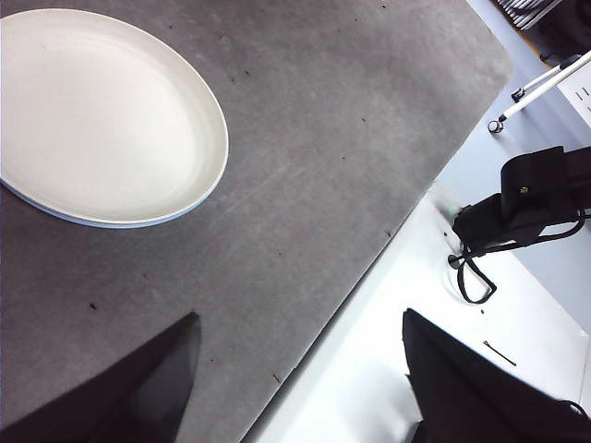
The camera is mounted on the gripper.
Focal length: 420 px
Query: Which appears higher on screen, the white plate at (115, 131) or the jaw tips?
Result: The white plate at (115, 131).
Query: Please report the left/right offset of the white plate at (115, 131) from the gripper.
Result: 16.3 cm left.
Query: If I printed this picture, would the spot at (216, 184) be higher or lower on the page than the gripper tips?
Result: Higher.
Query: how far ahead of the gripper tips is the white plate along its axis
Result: 26.6 cm.
